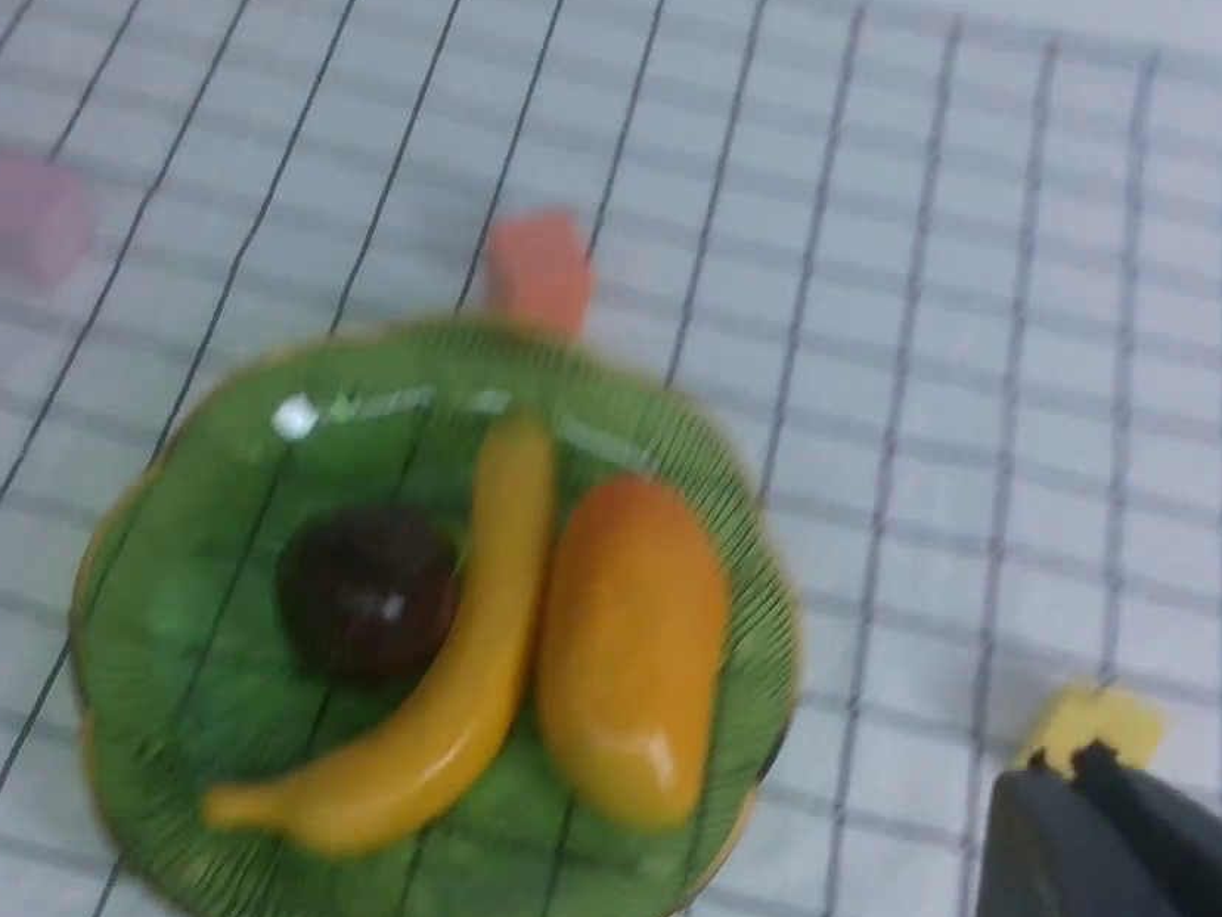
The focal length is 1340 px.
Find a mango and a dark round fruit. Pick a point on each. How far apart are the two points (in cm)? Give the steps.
Mango: at (633, 629), depth ~ 45.6 cm
Dark round fruit: at (372, 563), depth ~ 45.6 cm
Difference in the image plane ~ 9.2 cm
Depth difference = 45.6 - 45.6 = 0.0 cm
Straight-line distance = sqrt(difference in the image plane**2 + depth difference**2) = sqrt(9.2**2 + 0.0**2) = 9.2 cm
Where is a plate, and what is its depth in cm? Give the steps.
Location: (523, 888)
Edges: (84, 729), (792, 593)
Span in pixels = sqrt((792 - 84)**2 + (729 - 593)**2) = 721 px
Actual span ~ 25.9 cm
Depth = focal length * actual span / span in pixels = 1340 * 25.9 / 721 = 48.1 cm
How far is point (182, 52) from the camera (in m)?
0.67
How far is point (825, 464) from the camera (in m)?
0.58
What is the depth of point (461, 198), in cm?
64.0
